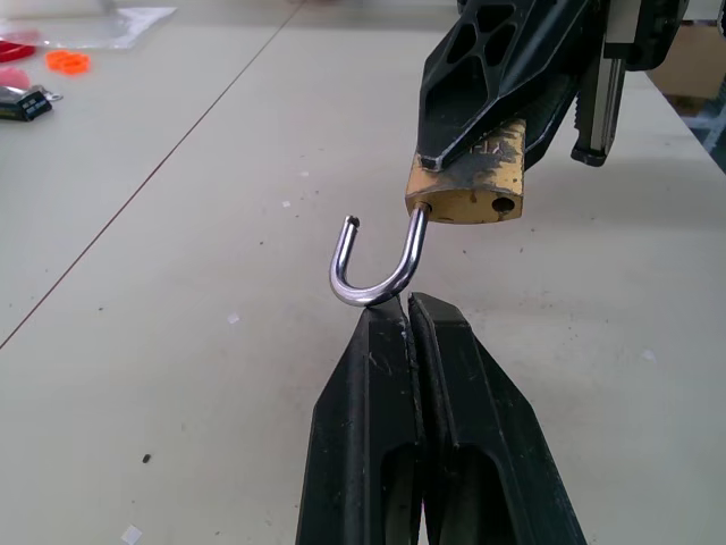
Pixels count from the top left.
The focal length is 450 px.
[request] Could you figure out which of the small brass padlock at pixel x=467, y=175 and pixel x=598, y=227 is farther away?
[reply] pixel x=598, y=227
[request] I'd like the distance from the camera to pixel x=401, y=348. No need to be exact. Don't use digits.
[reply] seven centimetres
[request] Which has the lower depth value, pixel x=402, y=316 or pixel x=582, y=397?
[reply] pixel x=402, y=316
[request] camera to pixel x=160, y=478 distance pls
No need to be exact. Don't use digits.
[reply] sixteen centimetres
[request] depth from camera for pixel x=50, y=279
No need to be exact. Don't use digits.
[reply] twenty-three centimetres
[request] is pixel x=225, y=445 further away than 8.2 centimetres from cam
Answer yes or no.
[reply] yes
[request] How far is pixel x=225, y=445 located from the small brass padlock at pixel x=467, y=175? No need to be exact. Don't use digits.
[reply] thirteen centimetres
